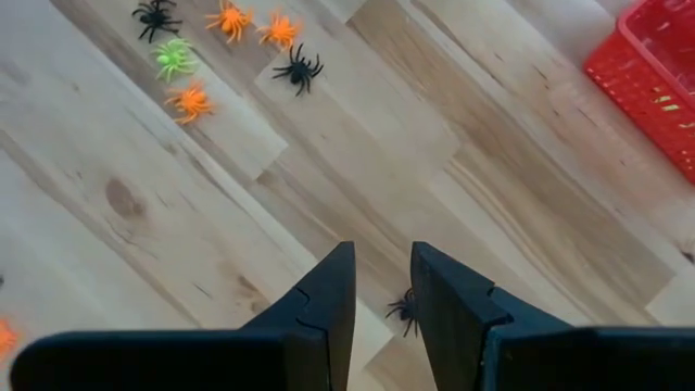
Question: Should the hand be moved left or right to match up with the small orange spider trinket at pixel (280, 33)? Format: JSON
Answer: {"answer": "left"}

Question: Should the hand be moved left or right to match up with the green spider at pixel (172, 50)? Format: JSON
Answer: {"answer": "left"}

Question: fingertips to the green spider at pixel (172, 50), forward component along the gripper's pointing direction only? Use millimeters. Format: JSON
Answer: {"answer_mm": 172}

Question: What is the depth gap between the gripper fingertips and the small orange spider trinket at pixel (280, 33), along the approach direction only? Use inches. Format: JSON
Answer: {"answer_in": 7.0}

